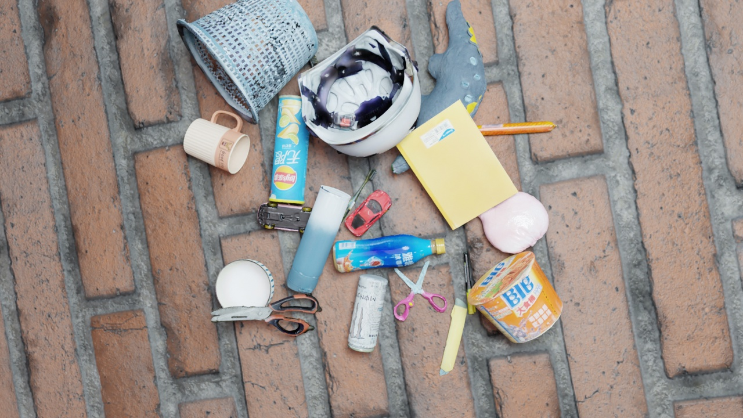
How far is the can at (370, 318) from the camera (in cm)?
106.4
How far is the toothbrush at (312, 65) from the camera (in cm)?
108.4
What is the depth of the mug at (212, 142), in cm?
108.2
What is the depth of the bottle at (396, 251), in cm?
105.4
